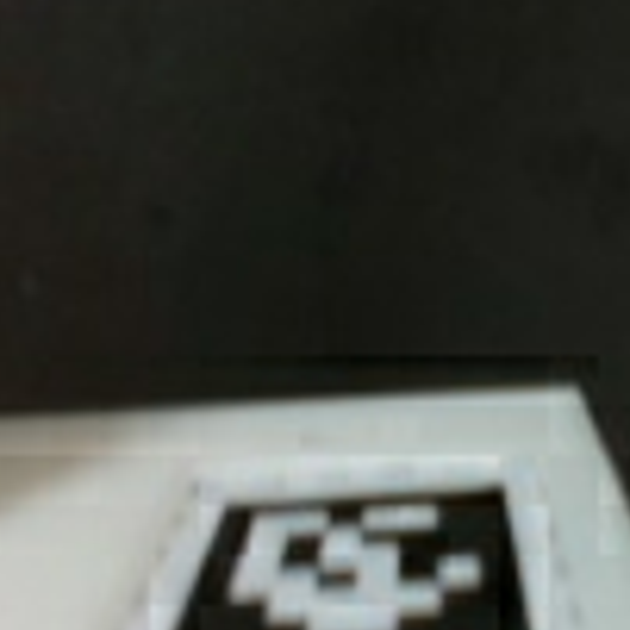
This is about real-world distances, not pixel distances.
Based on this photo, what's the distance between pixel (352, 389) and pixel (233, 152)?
2.3 cm
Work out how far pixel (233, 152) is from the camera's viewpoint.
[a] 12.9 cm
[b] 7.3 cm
[a]
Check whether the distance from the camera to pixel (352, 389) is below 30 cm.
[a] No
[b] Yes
[b]
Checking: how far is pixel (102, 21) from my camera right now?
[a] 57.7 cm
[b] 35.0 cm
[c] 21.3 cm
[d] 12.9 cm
[d]
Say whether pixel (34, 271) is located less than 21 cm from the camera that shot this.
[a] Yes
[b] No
[a]
